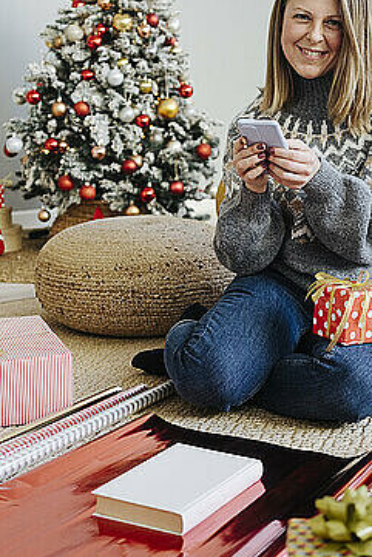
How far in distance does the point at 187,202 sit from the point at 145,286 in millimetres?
2479

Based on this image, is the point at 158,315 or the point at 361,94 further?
the point at 158,315

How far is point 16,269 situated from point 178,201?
0.82m

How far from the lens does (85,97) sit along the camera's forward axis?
3.96 m

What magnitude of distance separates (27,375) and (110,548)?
0.63 meters

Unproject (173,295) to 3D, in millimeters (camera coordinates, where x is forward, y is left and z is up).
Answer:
(2435, 30, -41)

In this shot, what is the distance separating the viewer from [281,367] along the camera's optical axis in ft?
6.09

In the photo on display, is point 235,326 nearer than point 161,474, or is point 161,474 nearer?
point 161,474

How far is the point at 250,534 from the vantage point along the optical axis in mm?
1254

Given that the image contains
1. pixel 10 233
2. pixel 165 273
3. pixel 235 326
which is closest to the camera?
pixel 235 326

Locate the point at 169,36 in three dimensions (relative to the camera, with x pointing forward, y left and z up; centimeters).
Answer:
(417, 7, 104)

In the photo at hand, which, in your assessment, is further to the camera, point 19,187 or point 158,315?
point 19,187

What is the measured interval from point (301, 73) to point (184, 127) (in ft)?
7.38

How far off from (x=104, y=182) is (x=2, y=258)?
0.52m

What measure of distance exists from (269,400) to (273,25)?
764 mm

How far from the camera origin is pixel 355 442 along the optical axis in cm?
171

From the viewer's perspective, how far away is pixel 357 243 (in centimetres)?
182

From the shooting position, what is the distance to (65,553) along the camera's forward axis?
123cm

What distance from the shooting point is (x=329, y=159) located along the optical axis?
196cm

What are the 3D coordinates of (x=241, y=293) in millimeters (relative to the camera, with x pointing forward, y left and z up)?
(1938, -109, -30)

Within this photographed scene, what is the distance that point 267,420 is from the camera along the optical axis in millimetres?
1831

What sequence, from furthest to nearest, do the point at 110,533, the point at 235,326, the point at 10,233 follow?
the point at 10,233 > the point at 235,326 > the point at 110,533

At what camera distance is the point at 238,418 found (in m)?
1.84
